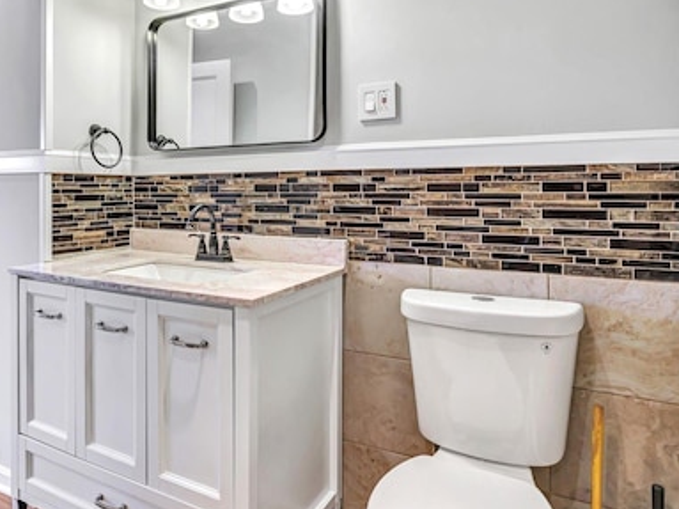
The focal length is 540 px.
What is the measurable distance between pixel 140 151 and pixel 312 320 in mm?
1082

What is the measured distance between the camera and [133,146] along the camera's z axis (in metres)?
2.16

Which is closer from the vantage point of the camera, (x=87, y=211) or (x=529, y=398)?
(x=529, y=398)

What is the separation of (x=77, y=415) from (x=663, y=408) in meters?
1.59

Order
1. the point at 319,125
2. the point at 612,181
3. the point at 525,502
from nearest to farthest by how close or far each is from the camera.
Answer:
the point at 525,502
the point at 612,181
the point at 319,125

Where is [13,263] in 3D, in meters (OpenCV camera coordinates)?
(-1.21, 0.03, 1.89)

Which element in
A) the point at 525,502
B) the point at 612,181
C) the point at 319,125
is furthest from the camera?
the point at 319,125

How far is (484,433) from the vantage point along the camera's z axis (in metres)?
1.49

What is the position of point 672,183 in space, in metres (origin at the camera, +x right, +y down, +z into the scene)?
(0.82, -0.18, 1.47)

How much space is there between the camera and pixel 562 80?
1.55m

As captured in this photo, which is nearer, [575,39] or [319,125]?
[575,39]

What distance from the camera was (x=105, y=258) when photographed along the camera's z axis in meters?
1.93

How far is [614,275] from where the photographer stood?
1536mm

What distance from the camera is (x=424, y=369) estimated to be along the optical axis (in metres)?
1.54

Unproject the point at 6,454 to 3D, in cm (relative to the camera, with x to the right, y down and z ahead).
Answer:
(-124, 74, 194)

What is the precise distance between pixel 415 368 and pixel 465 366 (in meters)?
0.14

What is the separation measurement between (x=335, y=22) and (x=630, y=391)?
1368mm

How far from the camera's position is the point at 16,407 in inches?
66.1

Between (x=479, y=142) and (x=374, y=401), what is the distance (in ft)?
2.81

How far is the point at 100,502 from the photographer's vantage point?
1574 mm

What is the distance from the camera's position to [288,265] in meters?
1.85

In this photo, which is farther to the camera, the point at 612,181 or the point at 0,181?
the point at 0,181

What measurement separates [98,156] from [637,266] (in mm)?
1815
